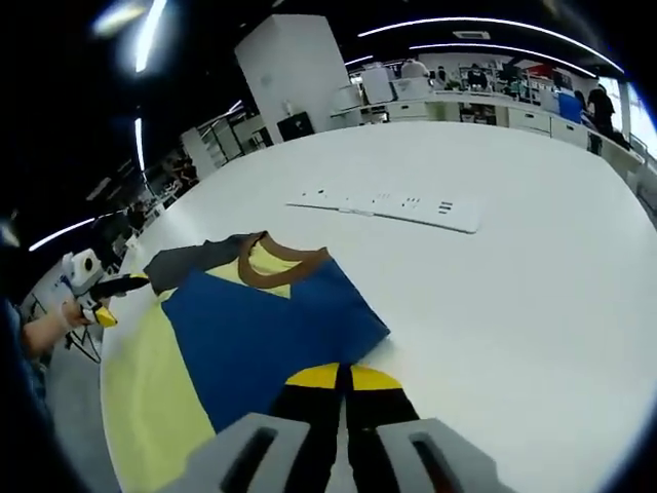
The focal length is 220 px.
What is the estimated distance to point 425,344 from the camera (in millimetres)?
125

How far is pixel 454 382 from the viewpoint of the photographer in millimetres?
100

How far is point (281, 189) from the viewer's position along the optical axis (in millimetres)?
412

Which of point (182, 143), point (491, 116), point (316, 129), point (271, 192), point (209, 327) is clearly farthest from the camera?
point (182, 143)

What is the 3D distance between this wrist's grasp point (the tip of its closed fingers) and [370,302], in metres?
0.046

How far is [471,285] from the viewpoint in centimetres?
14.2

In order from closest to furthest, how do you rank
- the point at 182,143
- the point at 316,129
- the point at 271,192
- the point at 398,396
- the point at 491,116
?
1. the point at 398,396
2. the point at 271,192
3. the point at 316,129
4. the point at 491,116
5. the point at 182,143

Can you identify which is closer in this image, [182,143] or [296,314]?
[296,314]

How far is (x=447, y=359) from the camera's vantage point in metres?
0.112

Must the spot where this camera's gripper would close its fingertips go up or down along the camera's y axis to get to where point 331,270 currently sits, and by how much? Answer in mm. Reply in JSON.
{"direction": "up", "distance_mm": 49}

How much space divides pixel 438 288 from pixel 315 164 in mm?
424

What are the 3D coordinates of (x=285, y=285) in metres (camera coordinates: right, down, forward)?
(-0.051, 0.020, 0.195)

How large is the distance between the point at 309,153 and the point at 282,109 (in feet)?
7.842

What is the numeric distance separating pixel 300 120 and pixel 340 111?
0.475 metres

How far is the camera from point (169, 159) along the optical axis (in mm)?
3646

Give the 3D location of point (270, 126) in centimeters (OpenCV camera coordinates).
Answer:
(-99.7, -193.4, 251.2)

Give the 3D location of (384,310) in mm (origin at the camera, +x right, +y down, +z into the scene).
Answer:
(32, 35, 155)

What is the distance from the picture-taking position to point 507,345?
100 mm

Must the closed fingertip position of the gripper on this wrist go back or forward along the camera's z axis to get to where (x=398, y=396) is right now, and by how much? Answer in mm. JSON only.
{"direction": "back", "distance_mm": 54}

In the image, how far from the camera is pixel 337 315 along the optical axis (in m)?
0.150

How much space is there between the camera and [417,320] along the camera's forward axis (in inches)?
5.49

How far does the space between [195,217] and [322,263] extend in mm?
569

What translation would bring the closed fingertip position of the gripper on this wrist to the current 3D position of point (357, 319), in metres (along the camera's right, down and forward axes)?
(0.000, -0.017, 0.015)

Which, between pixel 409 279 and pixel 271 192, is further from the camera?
pixel 271 192

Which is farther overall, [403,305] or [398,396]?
[403,305]

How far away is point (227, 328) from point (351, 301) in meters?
0.117

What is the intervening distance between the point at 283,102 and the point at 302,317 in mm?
2866
